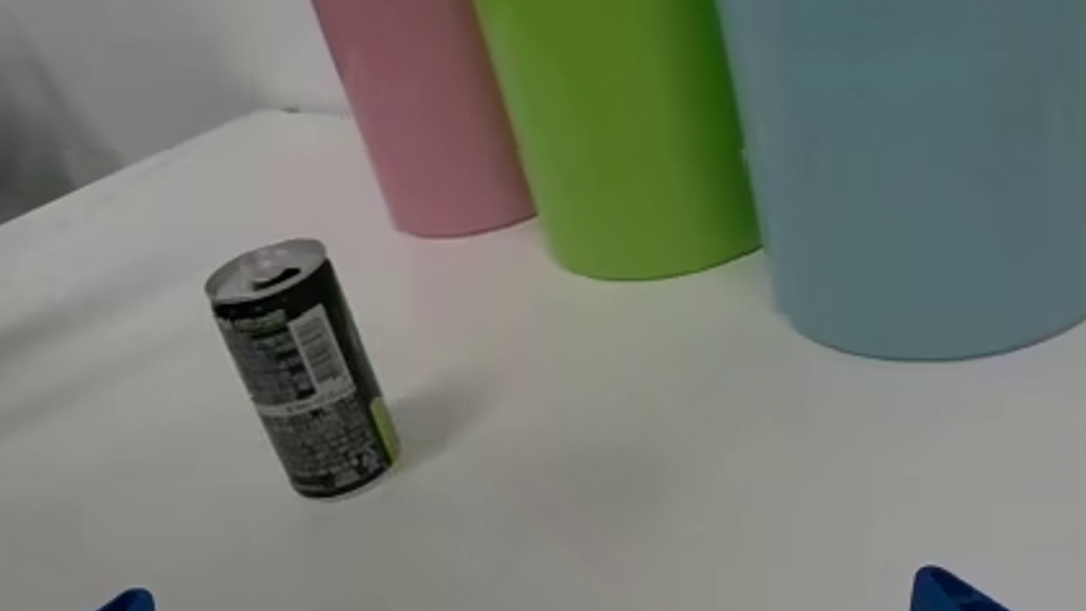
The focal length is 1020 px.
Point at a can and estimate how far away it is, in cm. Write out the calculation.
Location: (308, 372)
Endpoints: (256, 248), (350, 491)
Apparent size = sqrt((350 - 256)^2 + (491 - 248)^2) = 261 px
True size: about 11.2 cm
Distance from the camera = focal length * true size / apparent size = 1020 * 11.2 / 261 = 43.8 cm
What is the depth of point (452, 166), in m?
0.643
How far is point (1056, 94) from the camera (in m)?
0.364
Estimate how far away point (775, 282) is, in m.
0.476
